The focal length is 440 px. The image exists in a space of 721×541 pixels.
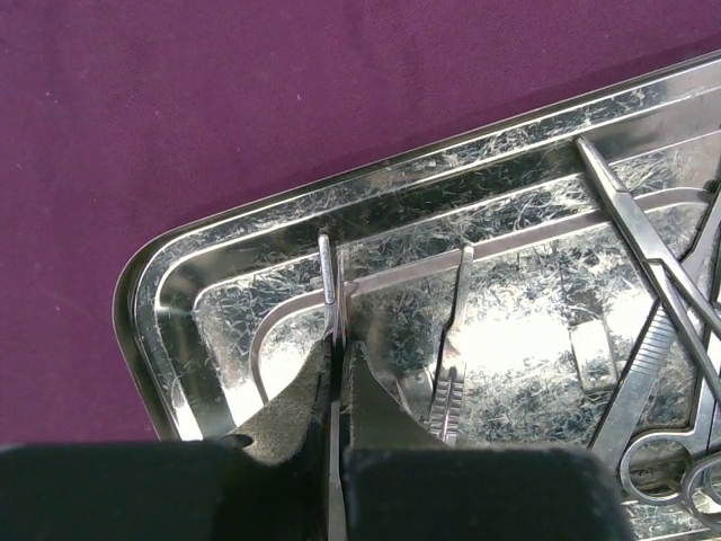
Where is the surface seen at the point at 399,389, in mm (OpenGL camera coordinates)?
(11, -41, -156)

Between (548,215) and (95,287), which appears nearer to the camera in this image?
(548,215)

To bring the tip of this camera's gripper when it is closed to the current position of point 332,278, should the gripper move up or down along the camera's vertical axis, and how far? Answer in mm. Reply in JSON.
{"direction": "up", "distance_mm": 23}

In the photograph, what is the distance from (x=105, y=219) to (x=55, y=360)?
0.060m

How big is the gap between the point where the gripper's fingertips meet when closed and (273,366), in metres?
0.030

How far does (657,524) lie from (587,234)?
10.8 centimetres

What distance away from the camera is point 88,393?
0.169 meters

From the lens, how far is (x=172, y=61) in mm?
142

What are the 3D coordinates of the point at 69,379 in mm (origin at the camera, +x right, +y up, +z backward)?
(-116, -41, -168)

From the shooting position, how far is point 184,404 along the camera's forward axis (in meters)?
0.164

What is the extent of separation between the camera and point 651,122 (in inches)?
5.14

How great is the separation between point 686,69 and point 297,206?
0.122m

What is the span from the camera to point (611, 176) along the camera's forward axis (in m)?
0.136

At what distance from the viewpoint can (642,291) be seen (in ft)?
0.463

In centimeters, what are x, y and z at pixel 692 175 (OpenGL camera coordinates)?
(10.0, 3.0, -13.4)

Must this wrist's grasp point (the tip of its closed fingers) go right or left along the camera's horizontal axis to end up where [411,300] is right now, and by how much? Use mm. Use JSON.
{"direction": "right", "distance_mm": 23}

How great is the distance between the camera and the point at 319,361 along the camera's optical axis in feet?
0.396

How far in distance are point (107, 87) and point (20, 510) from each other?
0.502 ft

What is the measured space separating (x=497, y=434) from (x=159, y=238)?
0.137m

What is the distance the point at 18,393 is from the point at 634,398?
0.229 meters

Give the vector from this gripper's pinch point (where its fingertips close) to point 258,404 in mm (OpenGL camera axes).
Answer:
(-32, -24, -14)

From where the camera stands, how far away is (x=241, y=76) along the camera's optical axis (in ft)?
0.462

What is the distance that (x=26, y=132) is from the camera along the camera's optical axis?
151mm

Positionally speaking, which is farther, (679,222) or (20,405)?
(20,405)

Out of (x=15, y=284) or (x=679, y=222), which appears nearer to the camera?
(x=679, y=222)
